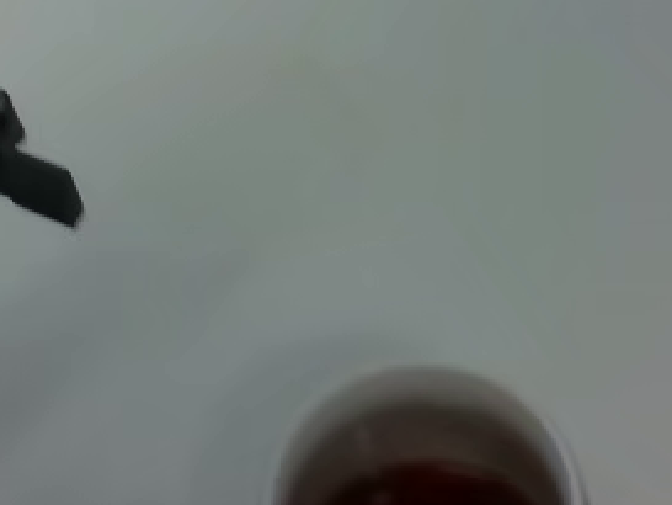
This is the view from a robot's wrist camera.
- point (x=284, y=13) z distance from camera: 58.2 cm.
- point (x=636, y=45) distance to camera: 55.8 cm.
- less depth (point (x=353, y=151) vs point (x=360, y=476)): Point (x=360, y=476).
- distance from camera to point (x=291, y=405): 48.8 cm.
